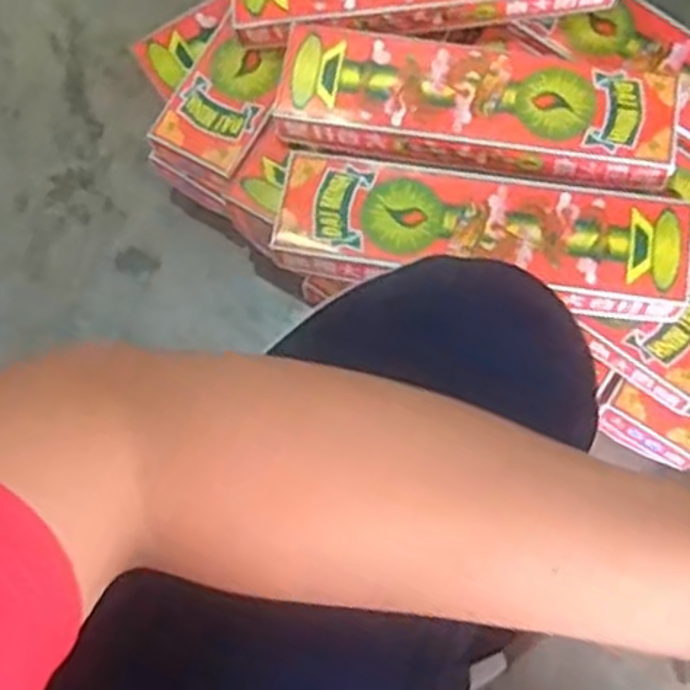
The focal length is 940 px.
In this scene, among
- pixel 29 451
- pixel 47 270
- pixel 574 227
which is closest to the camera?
pixel 29 451

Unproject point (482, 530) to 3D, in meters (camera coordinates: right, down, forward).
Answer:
(0.042, 0.056, 0.287)

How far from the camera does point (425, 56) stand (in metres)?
0.74

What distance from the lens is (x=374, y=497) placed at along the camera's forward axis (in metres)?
0.29

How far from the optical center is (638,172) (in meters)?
0.70

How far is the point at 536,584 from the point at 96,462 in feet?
0.44

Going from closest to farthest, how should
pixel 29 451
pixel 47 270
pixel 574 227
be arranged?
pixel 29 451 < pixel 574 227 < pixel 47 270

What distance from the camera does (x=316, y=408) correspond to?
292mm

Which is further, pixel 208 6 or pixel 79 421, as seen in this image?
pixel 208 6

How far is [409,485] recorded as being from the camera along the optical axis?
0.29m

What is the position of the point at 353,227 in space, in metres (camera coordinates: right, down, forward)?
(0.006, -0.089, 0.709)

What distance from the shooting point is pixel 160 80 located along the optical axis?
911 millimetres

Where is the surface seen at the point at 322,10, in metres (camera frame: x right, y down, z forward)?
(-0.018, -0.272, 0.760)

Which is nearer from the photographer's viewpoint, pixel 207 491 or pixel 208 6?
pixel 207 491

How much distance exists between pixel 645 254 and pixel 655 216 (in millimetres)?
32

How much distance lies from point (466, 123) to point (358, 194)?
0.339 ft

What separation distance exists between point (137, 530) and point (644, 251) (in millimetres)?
501

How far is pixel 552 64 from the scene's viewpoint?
725 mm

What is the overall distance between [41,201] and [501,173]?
452mm

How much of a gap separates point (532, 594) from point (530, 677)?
50.9 cm

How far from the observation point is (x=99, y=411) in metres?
0.28

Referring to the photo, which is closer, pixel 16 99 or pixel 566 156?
pixel 566 156

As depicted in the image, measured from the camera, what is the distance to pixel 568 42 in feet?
2.54
